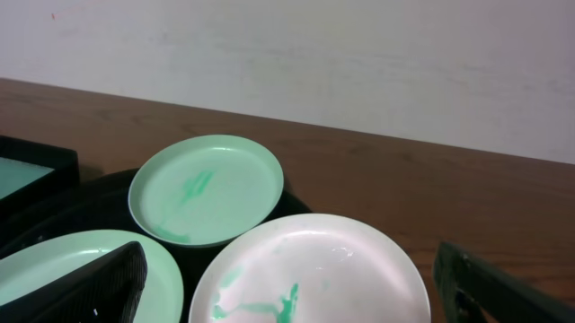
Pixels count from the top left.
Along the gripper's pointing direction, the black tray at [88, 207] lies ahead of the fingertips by 21.8 cm.
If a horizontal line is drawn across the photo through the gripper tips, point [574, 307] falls below it.
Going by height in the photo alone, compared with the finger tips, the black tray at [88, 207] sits higher.
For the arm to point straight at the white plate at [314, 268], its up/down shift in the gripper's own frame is 13.8 cm down.
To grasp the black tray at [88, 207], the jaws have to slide left.
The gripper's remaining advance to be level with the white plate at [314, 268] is 13.8 cm.
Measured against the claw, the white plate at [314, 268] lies right.
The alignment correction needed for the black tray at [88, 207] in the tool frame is 23.7 cm left and 12.5 cm down.
